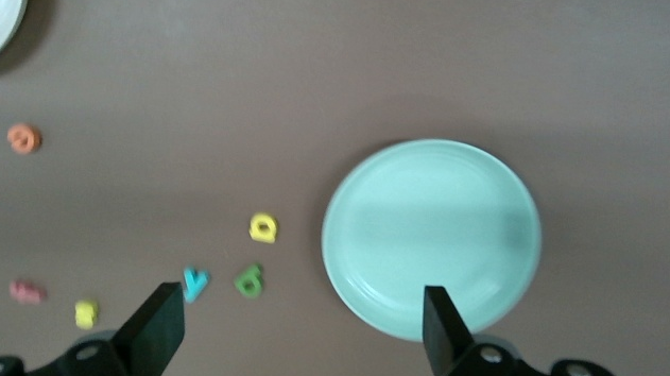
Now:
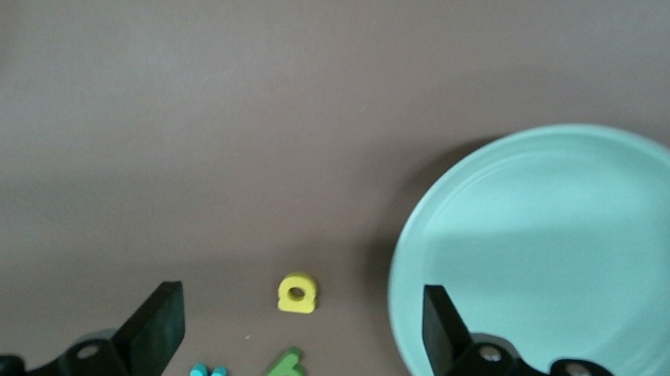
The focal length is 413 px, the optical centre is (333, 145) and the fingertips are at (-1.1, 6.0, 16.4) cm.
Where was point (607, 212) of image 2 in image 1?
[471, 198]
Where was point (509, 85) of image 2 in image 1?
[418, 106]
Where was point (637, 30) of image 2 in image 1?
[503, 81]
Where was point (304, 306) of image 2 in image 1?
[267, 236]
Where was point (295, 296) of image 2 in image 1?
[263, 230]
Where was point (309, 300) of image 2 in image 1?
[271, 232]
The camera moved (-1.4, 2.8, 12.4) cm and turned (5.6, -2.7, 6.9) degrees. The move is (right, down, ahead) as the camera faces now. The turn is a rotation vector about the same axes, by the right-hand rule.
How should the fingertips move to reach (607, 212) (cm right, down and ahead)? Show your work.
In image 1: (471, 198)
Lens distortion: small
With the camera's turn undone = (471, 198) rotated by (-5.6, 2.7, -6.9) degrees = (503, 222)
Parallax in x = 503 - 607 = -104 px
Pixels from centre = 503 - 333 = 170 px
Depth = (focal length * move right - pixels from centre * move ahead) / parallax = (413 * (-1.4) - 170 * 12.4) / (-104) = (-578.2 - 2108) / (-104) = -2686.2 / (-104) = 25.8 cm
Right of the camera ~ 17.3 cm
Down from the camera ~ 4.3 cm
Offset = (right, down, depth) - fingertips = (17.3, 4.3, 25.8) - (-1.1, 6.0, 16.4) = (18.4, -1.7, 9.4) cm
Between the fingers? no
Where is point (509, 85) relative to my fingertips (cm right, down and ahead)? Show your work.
In image 1: (418, 106)
Lens distortion: small
With the camera's turn undone = (418, 106) rotated by (-5.6, 2.7, -6.9) degrees = (435, 135)
Parallax in x = 435 - 509 = -74 px
Pixels from centre = 435 - 333 = 102 px
Depth = (focal length * move right - pixels from centre * move ahead) / parallax = (413 * (-1.4) - 102 * 12.4) / (-74) = (-578.2 - 1264.8) / (-74) = -1843 / (-74) = 24.9 cm
Right of the camera = (x - centre x) * depth / focal length = (509 - 333) * 24.9 / 413 = 10.6 cm
Down from the camera = (y - centre y) * depth / focal length = (85 - 145) * 24.9 / 413 = -3.6 cm
Offset = (right, down, depth) - fingertips = (10.6, -3.6, 24.9) - (-1.1, 6.0, 16.4) = (11.7, -9.6, 8.5) cm
Between the fingers? no
